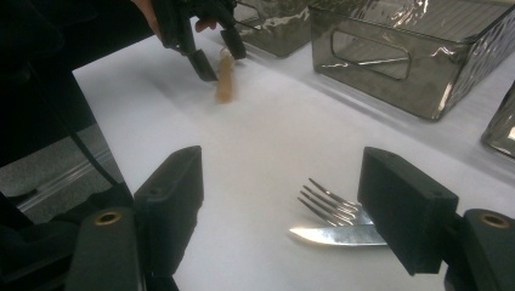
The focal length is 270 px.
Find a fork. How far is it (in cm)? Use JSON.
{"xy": [341, 212], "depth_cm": 19.5}
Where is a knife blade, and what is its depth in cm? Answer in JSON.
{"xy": [352, 235], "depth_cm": 17.8}
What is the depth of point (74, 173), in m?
1.201
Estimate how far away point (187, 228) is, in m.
0.082
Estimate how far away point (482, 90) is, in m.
0.250
